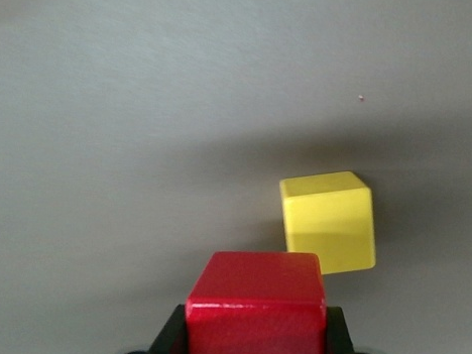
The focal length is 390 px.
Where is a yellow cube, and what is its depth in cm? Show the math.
Pixel: (329, 221)
Endpoints: (285, 228), (373, 218)
Span in pixels = √((373 - 285)² + (228 - 218)²) = 89 px
Physical span ≈ 5.1 cm
Distance from the camera = focal length · physical span / span in pixels = 390 · 5.1 / 89 = 22.3 cm
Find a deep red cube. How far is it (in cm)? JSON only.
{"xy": [256, 311], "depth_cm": 13.0}
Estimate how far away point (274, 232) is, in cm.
26.9
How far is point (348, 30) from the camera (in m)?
0.239
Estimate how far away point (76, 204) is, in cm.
25.6
